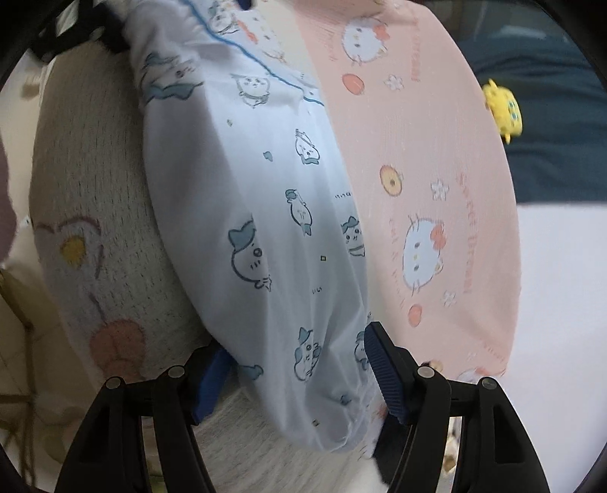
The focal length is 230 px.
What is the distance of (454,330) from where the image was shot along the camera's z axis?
1.820ft

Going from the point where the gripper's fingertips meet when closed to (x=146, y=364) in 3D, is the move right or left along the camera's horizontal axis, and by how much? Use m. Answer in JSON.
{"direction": "left", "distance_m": 0.070}

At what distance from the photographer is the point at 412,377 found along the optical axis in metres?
0.07

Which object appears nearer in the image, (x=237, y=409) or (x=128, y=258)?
(x=128, y=258)

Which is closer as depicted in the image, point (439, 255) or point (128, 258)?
point (128, 258)

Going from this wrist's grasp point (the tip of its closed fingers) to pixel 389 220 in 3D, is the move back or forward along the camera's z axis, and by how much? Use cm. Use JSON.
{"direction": "forward", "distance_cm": 34.2}

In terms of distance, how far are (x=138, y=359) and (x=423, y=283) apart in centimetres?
58.1

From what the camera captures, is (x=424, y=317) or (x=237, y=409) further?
(x=424, y=317)

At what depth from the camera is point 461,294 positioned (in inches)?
20.91

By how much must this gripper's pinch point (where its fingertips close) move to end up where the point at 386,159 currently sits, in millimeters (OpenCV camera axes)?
(186, -272, 342)

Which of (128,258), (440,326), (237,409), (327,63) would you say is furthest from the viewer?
(440,326)

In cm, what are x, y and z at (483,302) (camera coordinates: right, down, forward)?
(51.3, 11.4, 52.1)

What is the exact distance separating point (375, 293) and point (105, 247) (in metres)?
0.43

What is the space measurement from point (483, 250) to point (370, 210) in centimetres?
35.4

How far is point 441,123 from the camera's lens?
0.46 meters

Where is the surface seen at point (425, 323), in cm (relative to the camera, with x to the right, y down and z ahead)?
(31.8, 16.2, 54.5)

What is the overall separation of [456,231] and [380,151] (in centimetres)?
27.6

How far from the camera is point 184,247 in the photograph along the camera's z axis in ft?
0.26

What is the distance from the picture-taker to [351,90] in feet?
1.43

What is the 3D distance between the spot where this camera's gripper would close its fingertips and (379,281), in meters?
0.35

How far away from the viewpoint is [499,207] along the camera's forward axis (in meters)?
0.45

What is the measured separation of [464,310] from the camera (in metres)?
0.54

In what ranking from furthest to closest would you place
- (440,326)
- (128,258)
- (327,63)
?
(440,326) > (327,63) > (128,258)

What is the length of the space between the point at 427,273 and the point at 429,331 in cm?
16.5

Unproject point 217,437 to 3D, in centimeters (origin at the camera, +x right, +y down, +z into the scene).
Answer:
(-4.8, 9.6, 9.5)

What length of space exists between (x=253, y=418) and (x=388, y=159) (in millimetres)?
534

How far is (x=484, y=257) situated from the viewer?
1.614ft
